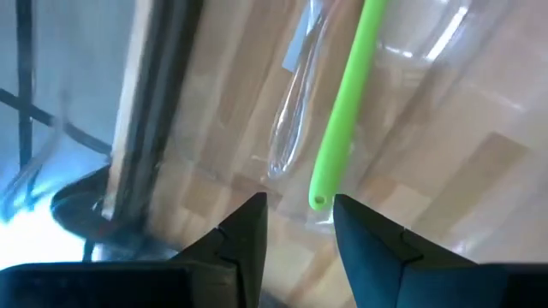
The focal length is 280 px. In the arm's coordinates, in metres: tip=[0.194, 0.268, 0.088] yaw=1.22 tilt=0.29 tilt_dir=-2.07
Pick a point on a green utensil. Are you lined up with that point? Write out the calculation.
Green utensil: pixel (343, 120)
Spot straight below the gripper: (327, 149)
Offset right in the picture ~ 0.010 m
Offset up in the picture ~ 0.021 m
Picture right, in the arm's axes = (cos(yaw), sin(yaw)) = (cos(1.22), sin(1.22)) = (0.344, 0.939)
Picture up, in the arm's axes = (-sin(yaw), cos(yaw)) = (-0.939, 0.344)
Move = offset right * picture right + offset up * picture up = 0.010 * (0.344, 0.939) + 0.021 * (-0.939, 0.344) = (-0.016, 0.017) m
New position = tip + move = (0.194, 0.268) + (-0.016, 0.017) = (0.178, 0.285) m
Length of the move = sqrt((-0.016)**2 + 0.017**2) = 0.023 m
Lined up (within 0.02 m)? 0.023 >= 0.02, so no
